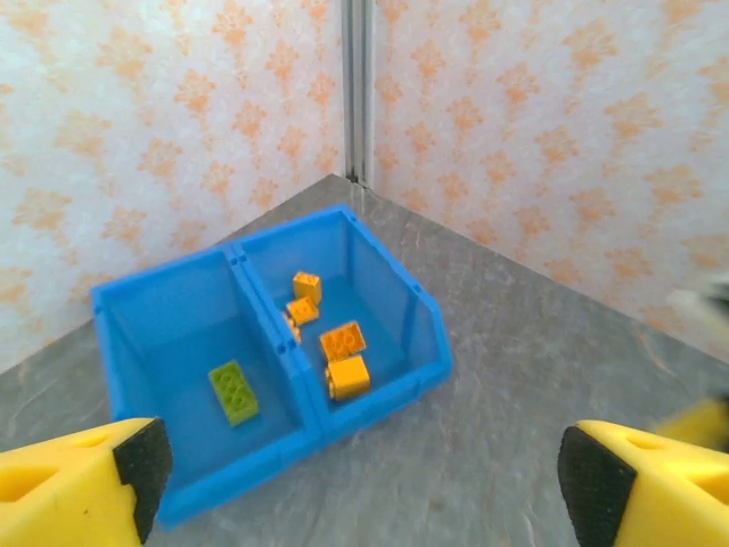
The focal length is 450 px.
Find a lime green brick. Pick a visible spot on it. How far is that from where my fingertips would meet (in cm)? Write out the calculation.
Where the fingertips would meet: pixel (364, 440), depth ≈ 9.4 cm
Lime green brick: pixel (236, 398), depth ≈ 47.1 cm
Forward = object depth - fingertip depth = 47.1 - 9.4 = 37.7 cm
Right of the fingertips ≈ -13.0 cm
Down from the fingertips ≈ 9.6 cm
Distance = sqrt(forward^2 + right^2 + down^2) = sqrt(37.7^2 + (-13.0)^2 + 9.6^2) = 41.0 cm
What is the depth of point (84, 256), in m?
0.548
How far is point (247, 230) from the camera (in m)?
0.716
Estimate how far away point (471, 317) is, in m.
0.582
